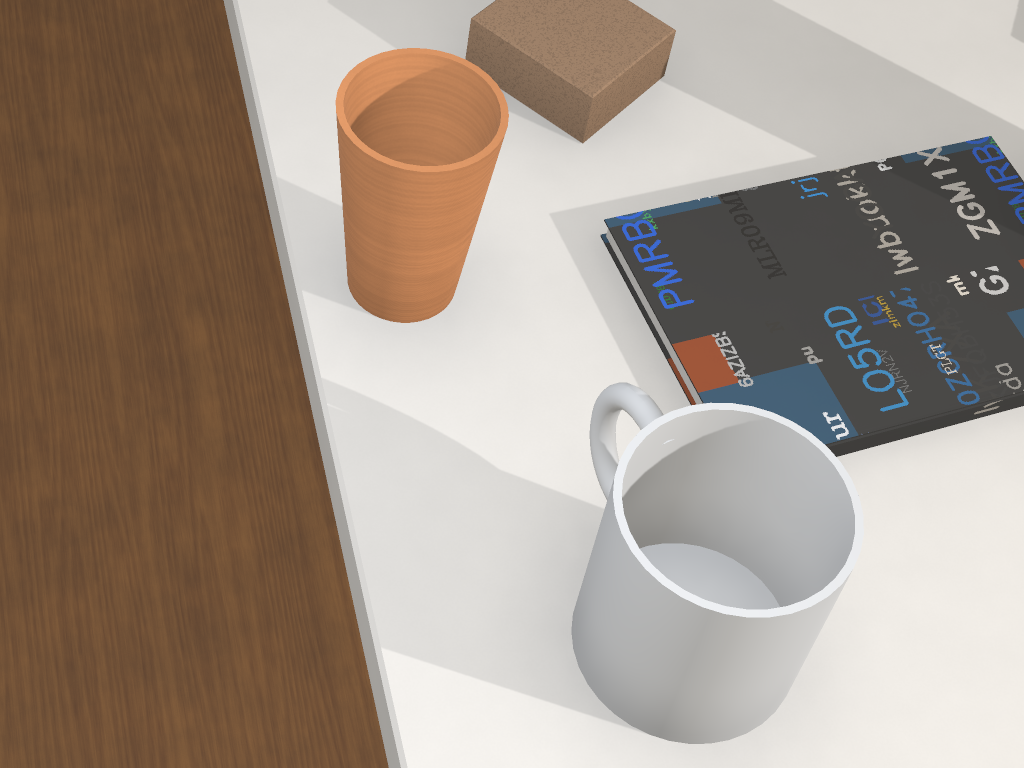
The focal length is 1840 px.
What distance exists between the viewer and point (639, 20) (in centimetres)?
85.1

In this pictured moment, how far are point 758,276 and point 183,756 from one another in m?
0.944

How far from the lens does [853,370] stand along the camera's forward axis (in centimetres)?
76.6

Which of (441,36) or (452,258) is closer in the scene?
(452,258)

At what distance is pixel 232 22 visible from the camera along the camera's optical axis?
88.3 centimetres

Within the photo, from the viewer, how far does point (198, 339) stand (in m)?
1.839

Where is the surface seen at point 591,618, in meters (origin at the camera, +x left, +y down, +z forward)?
(-0.028, 0.083, 0.653)

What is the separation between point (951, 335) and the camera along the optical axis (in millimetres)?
785

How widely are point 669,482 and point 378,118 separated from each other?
0.623 ft

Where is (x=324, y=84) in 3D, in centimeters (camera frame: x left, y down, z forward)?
(8.6, -13.8, 84.4)

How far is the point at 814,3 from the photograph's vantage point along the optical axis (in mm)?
921

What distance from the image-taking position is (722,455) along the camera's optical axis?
66.4cm

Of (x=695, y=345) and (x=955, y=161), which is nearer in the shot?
(x=695, y=345)

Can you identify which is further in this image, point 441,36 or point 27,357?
point 27,357

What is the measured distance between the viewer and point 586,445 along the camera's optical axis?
2.426 feet

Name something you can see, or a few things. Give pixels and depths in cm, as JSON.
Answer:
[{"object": "box", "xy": [571, 57], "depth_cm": 83.0}, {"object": "cup", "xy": [408, 203], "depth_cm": 69.6}]

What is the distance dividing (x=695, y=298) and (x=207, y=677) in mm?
954

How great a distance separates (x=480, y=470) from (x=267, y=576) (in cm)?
99.4
